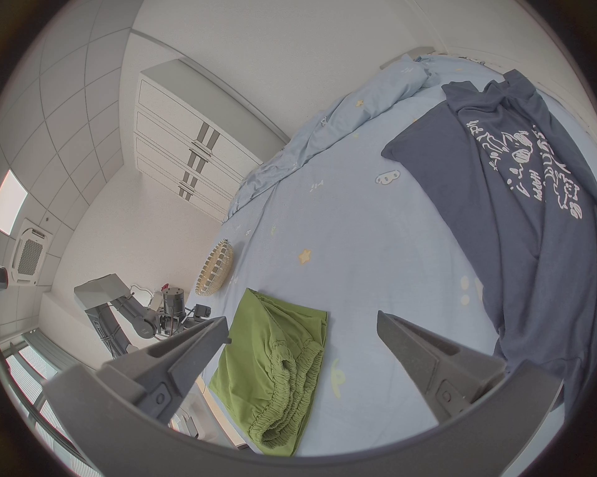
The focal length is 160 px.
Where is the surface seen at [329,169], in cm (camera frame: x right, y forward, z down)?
(9.6, 48.1, -21.7)

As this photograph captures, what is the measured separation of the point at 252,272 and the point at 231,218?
90.2 centimetres

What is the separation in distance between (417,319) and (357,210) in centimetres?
21.9

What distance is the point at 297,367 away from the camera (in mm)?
191

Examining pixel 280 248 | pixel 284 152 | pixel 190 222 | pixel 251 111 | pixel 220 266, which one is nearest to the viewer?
pixel 280 248

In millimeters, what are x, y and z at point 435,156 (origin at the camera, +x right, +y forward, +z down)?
(242, 212, -144)

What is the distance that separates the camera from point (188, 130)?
115.1 cm

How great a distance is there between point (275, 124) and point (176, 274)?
309.5 centimetres

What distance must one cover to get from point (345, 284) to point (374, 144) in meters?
0.372

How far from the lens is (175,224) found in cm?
233.5

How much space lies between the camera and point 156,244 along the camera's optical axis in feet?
7.534

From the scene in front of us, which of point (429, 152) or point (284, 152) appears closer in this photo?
point (429, 152)

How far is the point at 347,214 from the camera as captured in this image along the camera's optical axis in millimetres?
324

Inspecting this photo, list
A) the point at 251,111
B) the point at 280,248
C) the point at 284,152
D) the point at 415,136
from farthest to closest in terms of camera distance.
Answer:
1. the point at 251,111
2. the point at 284,152
3. the point at 280,248
4. the point at 415,136

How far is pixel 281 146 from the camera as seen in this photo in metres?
1.595

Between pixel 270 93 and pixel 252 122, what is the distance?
33.6 cm

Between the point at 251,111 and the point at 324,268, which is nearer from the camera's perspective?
the point at 324,268

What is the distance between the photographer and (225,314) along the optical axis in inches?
18.90

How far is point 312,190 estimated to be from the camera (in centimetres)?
48.4

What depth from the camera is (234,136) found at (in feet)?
3.964

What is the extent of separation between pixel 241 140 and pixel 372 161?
4.308ft

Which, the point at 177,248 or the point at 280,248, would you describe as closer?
the point at 280,248

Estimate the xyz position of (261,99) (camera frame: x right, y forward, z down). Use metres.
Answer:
(-0.366, 1.276, -1.368)
